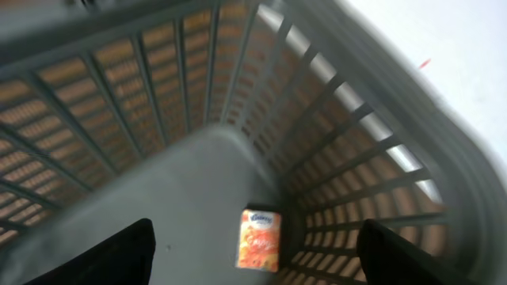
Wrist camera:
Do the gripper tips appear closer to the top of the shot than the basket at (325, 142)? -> No.
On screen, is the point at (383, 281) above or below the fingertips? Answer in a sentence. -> In the picture, the point at (383, 281) is below the fingertips.
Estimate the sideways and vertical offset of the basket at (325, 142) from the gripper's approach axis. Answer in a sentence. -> The gripper should go 77 millimetres to the right and 51 millimetres down.
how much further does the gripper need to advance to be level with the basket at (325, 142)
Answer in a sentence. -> It's 183 millimetres.
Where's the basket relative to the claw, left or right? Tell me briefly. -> Right, no doubt.
